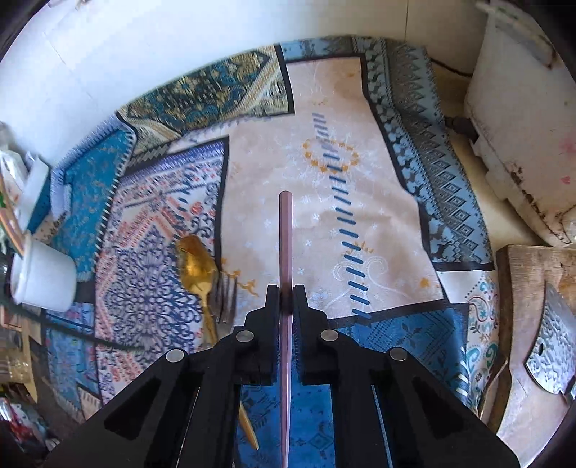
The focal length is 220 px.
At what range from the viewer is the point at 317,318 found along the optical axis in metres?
0.090

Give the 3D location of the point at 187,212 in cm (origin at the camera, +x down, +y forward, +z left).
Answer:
(-2.4, 19.4, 8.8)

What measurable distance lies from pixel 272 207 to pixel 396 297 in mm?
117

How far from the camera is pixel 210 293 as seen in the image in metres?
0.162

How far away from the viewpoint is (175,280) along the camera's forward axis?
0.565 feet

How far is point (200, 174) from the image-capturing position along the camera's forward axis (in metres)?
0.210

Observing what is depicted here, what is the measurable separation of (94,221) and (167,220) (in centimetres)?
15.0

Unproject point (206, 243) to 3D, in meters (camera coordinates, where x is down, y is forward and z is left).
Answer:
(0.005, 0.177, 0.062)

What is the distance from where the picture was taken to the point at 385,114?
0.668 feet

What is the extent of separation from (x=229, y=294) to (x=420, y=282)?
0.140m

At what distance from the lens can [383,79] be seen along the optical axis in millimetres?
177

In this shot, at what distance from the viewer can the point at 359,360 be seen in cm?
6.3

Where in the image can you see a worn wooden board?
(532, 323)

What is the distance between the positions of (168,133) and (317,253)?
0.259 meters

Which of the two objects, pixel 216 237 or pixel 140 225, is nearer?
pixel 216 237

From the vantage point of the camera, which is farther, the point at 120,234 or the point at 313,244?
the point at 120,234

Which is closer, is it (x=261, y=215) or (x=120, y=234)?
(x=261, y=215)

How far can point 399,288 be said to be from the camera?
0.139 meters
